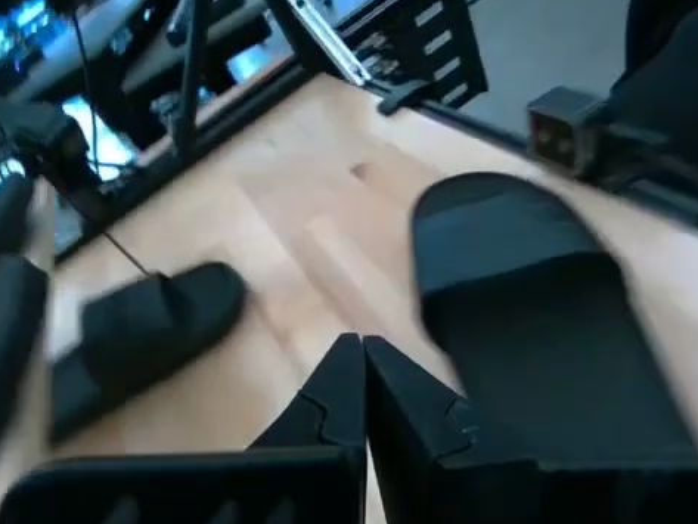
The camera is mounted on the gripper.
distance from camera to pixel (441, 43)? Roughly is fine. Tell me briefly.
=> The camera is separated from pixel (441, 43) by 71 centimeters.
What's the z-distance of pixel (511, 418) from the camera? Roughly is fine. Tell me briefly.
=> Pixel (511, 418) appears at a camera distance of 21 centimeters.
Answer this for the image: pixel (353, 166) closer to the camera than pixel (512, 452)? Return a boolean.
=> false
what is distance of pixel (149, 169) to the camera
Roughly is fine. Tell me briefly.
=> From the lens, pixel (149, 169) is about 64 centimeters away.
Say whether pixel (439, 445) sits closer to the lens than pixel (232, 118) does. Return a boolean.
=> true
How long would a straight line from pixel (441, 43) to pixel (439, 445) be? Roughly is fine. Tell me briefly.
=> The distance of pixel (441, 43) from pixel (439, 445) is about 74 centimeters.
